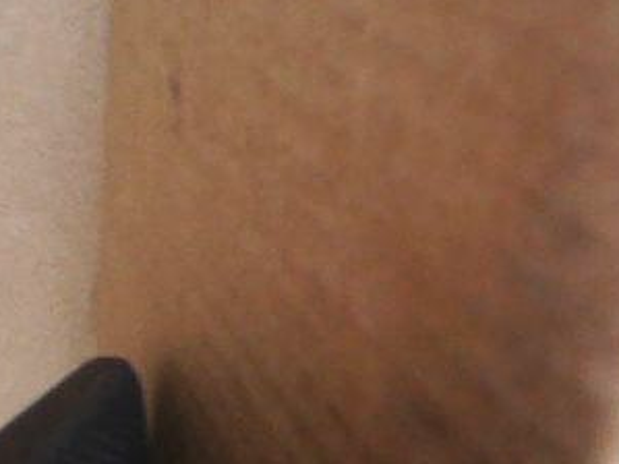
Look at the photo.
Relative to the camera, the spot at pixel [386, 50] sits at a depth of 8.8 cm.
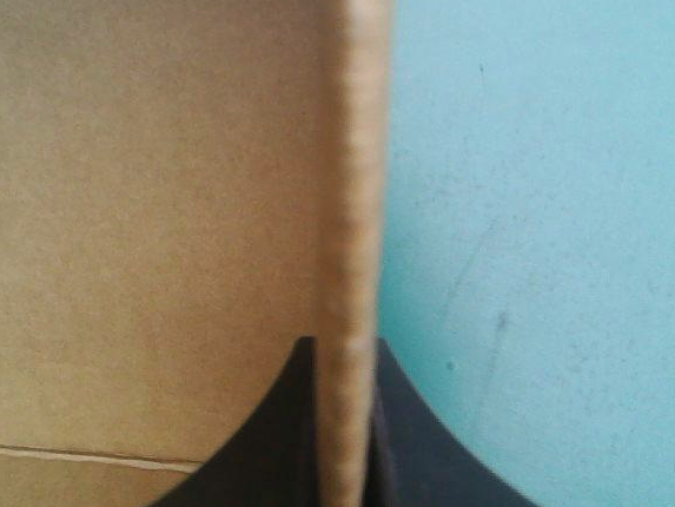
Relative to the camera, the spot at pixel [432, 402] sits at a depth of 32.4 cm.
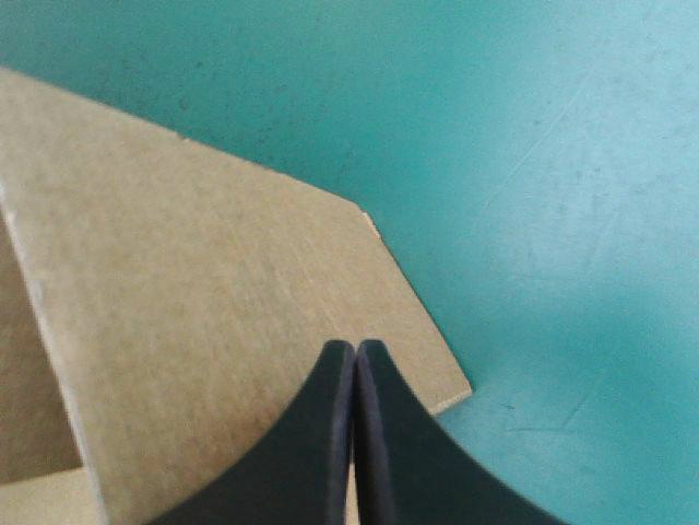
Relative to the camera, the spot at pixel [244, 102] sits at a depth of 30.0 cm.
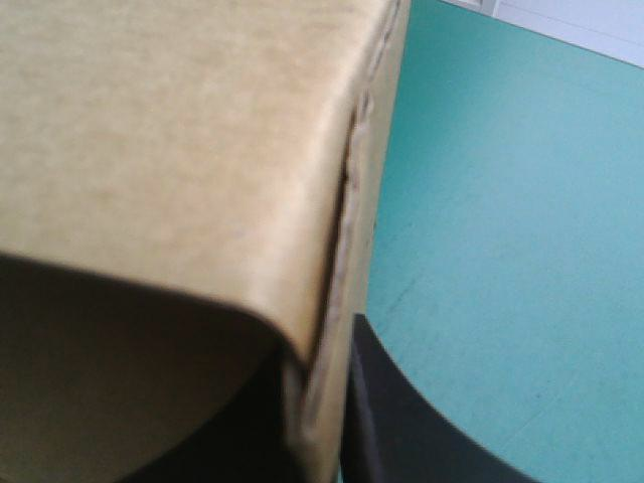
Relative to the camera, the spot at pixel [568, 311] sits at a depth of 26.8 cm.
